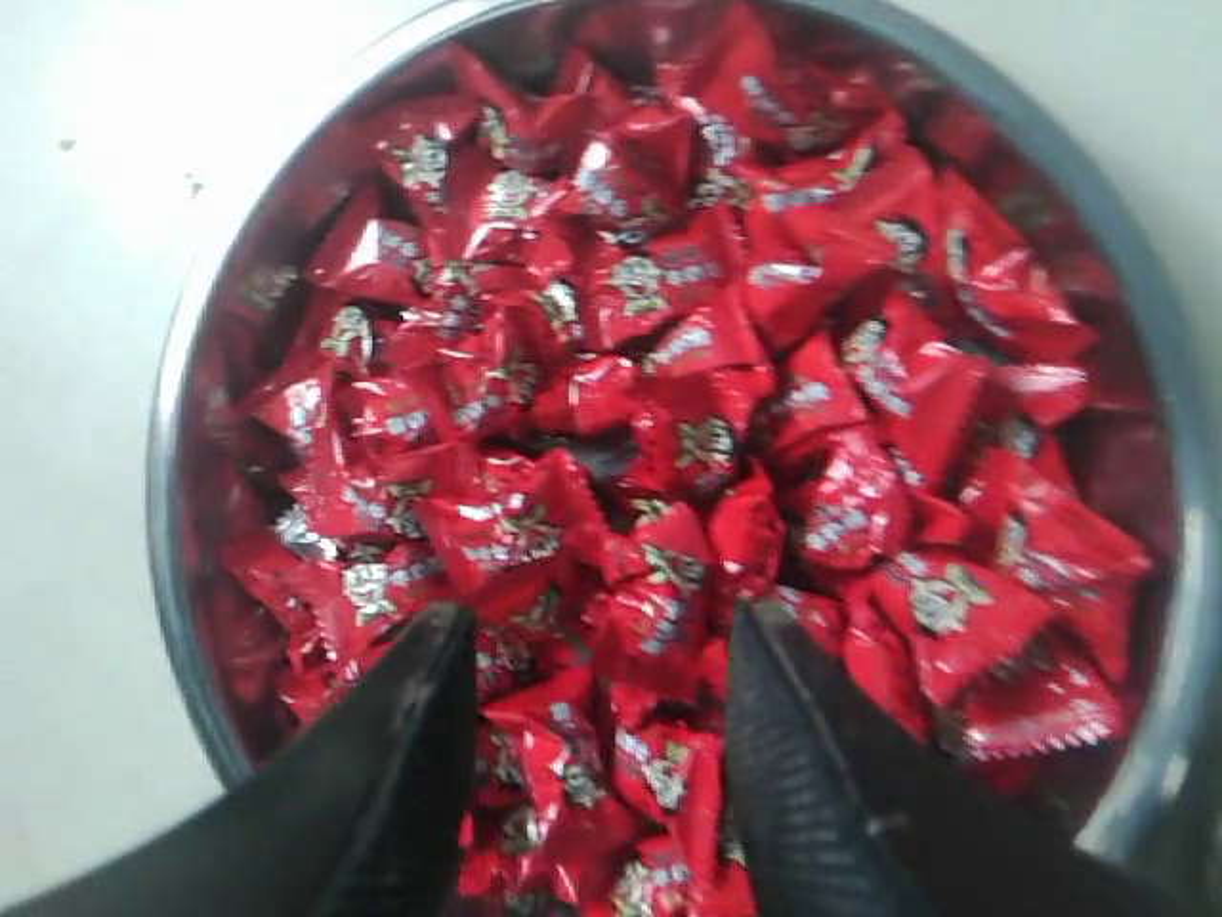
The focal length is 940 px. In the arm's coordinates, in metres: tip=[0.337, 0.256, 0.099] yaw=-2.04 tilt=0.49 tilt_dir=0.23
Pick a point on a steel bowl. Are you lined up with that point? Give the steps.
Steel bowl: pixel (1148, 467)
Spot straight below the gripper: (731, 573)
Error right in the image ≈ 0.079 m
Error up in the image ≈ 0.025 m
Image right, in the arm's axes = (cos(yaw), sin(yaw)) = (cos(-2.04), sin(-2.04)) = (-0.452, -0.892)
Image up, in the arm's axes = (-sin(yaw), cos(yaw)) = (0.892, -0.452)
Move = error right × image right + error up × image up = 0.079 × (-0.452, -0.892) + 0.025 × (0.892, -0.452) = (-0.013, -0.082) m
New position = tip + move = (0.337, 0.256) + (-0.013, -0.082) = (0.324, 0.174) m
Length of the move = √((-0.013)² + (-0.082)²) = 0.083 m
Lined up (within 0.02 m)? 0.083 ≥ 0.02, so no
